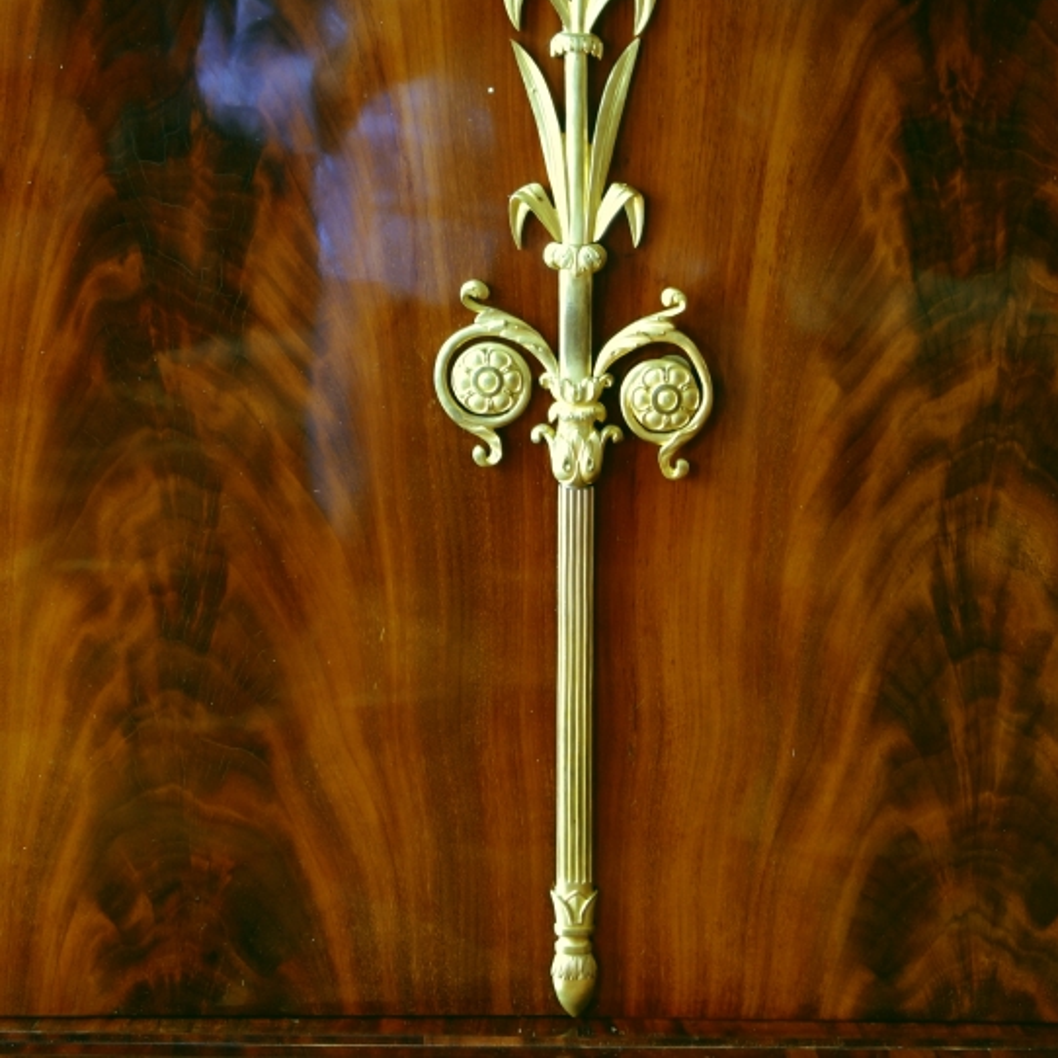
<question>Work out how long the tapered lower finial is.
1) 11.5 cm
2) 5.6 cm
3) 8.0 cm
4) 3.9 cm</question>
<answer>4</answer>
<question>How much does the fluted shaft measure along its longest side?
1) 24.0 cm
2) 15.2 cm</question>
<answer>2</answer>
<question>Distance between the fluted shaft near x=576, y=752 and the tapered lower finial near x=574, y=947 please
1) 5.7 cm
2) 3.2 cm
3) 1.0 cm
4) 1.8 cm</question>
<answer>1</answer>
